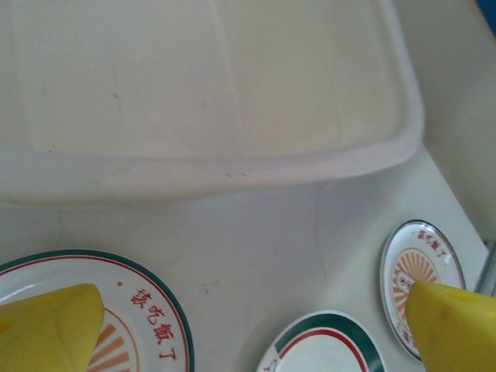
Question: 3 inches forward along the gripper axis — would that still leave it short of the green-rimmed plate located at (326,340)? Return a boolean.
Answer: true

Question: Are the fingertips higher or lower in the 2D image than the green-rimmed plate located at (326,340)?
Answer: higher

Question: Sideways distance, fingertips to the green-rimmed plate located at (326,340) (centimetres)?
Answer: 7.9 to the right

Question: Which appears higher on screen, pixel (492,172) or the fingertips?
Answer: pixel (492,172)

